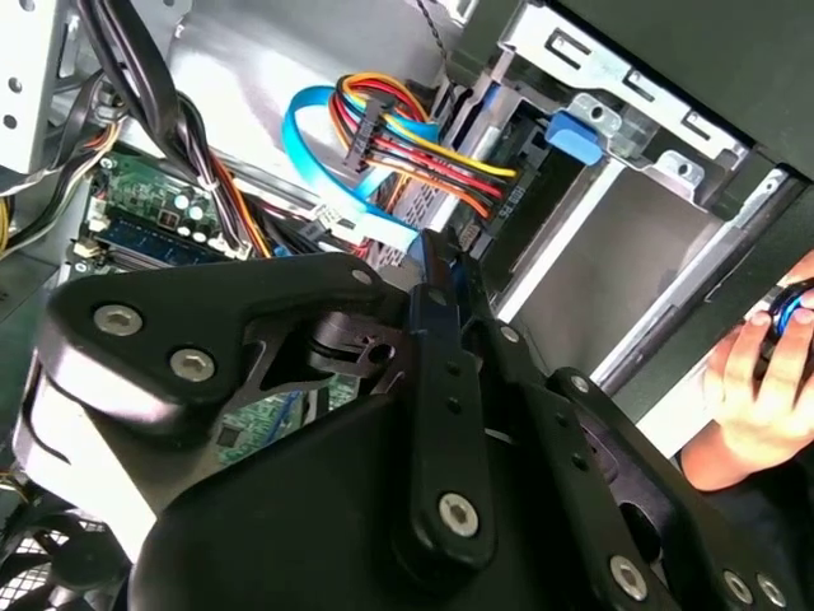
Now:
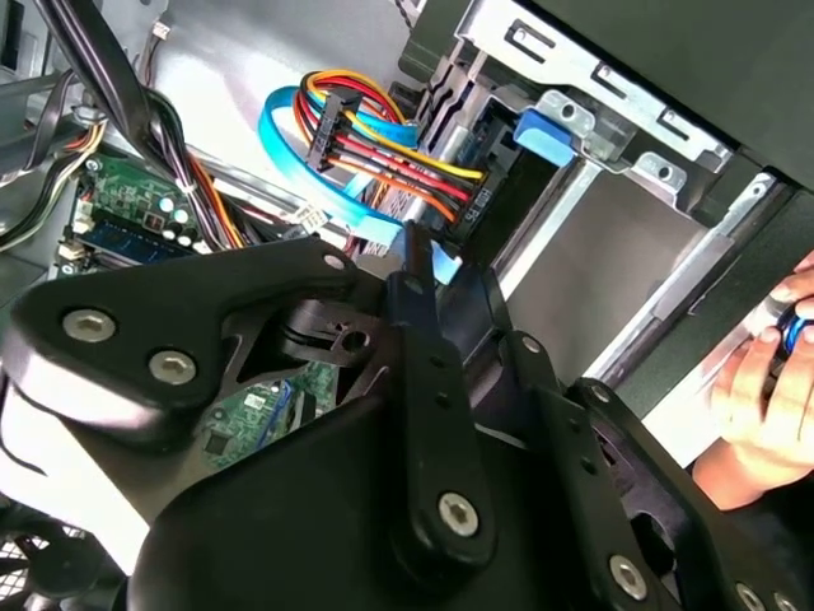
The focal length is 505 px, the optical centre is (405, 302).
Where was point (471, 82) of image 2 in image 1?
[495, 82]
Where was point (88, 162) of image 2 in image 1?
[103, 160]
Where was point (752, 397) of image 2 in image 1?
[744, 379]
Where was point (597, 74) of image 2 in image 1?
[628, 79]
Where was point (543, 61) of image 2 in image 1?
[579, 67]
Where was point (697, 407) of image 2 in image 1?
[692, 391]
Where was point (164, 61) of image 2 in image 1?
[177, 60]
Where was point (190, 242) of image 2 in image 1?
[204, 238]
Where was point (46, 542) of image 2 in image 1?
[65, 537]
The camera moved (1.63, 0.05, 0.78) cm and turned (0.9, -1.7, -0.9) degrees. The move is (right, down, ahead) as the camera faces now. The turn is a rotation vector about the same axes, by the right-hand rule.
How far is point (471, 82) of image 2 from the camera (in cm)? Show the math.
Same point in image 1: (495, 82)
Lens distortion: small
Without the rotation = (495, 82) rotated by (-0.9, 1.7, 0.9) degrees = (513, 92)
Parallax in x = 513 - 471 = 42 px
Pixels from centre = 513 - 405 = 108 px
Depth = (focal length * move right - pixels from centre * move ahead) / parallax = (505 * 1.63 - 108 * 0.78) / 42 = (823.15 - 84.24) / 42 = 738.91 / 42 = 17.6 cm
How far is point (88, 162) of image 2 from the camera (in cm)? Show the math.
Same point in image 1: (103, 160)
Lens distortion: small
Without the rotation = (103, 160) rotated by (-0.9, 1.7, 0.9) degrees = (126, 166)
Parallax in x = 126 - 88 = 38 px
Pixels from centre = 126 - 405 = -279 px
Depth = (focal length * move right - pixels from centre * move ahead) / parallax = (505 * 1.63 - (-279) * 0.78) / 38 = (823.15 - (-217.62)) / 38 = 1040.77 / 38 = 27.4 cm
